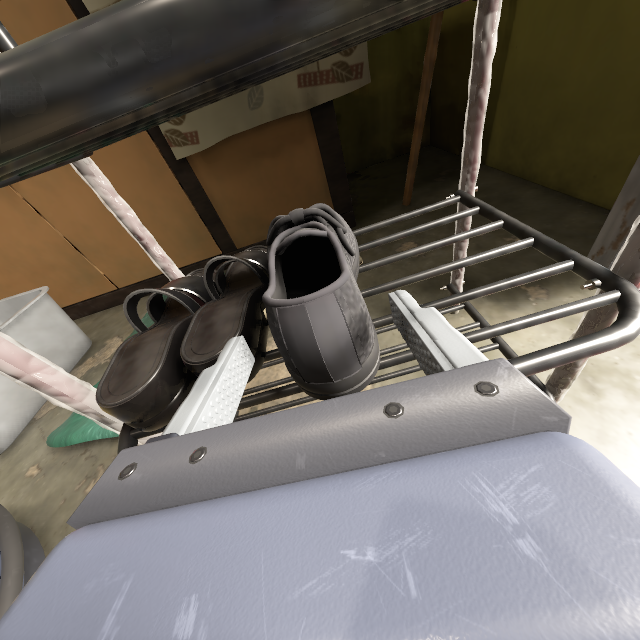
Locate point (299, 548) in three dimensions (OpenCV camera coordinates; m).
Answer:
(-0.003, 0.036, 0.040)

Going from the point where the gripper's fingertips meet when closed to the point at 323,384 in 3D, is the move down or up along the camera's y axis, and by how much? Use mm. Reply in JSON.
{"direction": "down", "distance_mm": 37}

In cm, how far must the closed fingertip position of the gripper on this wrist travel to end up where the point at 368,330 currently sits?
3.3

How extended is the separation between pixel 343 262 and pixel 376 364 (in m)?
0.076

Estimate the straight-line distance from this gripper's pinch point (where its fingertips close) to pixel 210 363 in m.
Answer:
0.088

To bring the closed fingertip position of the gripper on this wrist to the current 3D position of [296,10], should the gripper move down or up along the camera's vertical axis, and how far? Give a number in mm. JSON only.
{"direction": "up", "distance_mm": 64}

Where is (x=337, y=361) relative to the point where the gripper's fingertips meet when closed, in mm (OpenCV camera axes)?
(12, 19, -7)

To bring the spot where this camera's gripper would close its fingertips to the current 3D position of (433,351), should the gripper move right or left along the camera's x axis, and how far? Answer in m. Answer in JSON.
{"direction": "right", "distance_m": 0.043}

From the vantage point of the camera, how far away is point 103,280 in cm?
90.0

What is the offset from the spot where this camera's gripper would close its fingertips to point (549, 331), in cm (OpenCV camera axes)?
(38.9, 1.4, 27.0)

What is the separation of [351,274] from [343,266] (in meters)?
0.012

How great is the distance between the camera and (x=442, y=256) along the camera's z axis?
25.23 inches

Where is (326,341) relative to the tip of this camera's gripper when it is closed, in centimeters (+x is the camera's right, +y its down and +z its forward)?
(0.5, 0.7, -1.6)

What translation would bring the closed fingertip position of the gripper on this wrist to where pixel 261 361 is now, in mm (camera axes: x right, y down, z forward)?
(-49, 31, 64)

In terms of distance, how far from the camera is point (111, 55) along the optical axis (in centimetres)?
4.7

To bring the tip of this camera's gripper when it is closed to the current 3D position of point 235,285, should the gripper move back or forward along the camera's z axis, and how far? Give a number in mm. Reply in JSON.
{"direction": "forward", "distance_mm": 162}

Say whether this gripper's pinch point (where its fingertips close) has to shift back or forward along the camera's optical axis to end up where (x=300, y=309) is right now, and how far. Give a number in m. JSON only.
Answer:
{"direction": "back", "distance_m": 0.021}

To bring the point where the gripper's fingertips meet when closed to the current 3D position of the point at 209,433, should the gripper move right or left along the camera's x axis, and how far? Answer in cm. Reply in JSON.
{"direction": "left", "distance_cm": 2.9}

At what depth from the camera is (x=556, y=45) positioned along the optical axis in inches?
23.32

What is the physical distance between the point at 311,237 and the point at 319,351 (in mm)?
235
